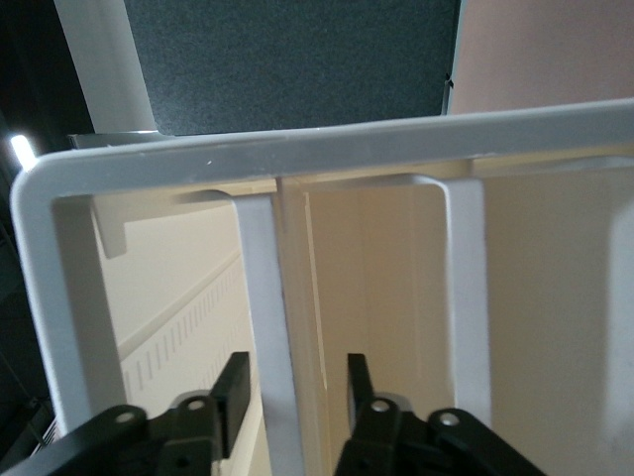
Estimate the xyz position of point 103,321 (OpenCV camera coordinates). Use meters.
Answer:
(-0.075, 0.027, 0.131)

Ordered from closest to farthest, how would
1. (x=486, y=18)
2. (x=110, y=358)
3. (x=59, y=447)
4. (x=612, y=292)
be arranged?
(x=59, y=447)
(x=110, y=358)
(x=612, y=292)
(x=486, y=18)

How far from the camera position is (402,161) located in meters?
0.110

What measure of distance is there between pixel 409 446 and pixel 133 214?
0.131m

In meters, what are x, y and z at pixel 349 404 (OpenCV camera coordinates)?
(0.011, 0.059, 0.139)

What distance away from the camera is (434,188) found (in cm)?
13.2

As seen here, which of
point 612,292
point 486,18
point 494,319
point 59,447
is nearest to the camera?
point 59,447

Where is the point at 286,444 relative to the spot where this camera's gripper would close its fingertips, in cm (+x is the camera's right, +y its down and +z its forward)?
(-0.1, 0.7, -3.3)

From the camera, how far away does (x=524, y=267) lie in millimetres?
178

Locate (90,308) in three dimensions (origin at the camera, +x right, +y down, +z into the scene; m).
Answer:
(-0.076, 0.022, 0.126)

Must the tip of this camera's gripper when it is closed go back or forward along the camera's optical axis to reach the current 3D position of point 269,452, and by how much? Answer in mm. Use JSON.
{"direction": "back", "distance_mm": 32}

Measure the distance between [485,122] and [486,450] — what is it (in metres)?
0.088

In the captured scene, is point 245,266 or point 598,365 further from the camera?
point 598,365

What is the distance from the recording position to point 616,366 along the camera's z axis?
154 millimetres

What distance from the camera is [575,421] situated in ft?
0.583

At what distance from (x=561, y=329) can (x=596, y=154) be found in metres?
0.091

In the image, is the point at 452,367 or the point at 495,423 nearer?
the point at 452,367

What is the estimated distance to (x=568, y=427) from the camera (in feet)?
0.592

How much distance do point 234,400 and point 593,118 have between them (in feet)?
0.482

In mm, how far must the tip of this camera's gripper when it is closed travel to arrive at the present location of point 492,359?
103

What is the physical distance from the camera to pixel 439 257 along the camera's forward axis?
5.43 inches

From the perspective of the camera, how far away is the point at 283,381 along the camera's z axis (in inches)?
5.01

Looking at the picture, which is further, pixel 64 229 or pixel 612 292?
pixel 612 292

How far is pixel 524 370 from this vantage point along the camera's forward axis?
192mm

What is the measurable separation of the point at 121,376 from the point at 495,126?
0.149 metres

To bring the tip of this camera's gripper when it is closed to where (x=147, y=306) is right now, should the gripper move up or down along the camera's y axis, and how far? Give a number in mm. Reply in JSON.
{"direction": "up", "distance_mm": 34}

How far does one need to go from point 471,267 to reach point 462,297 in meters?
0.010
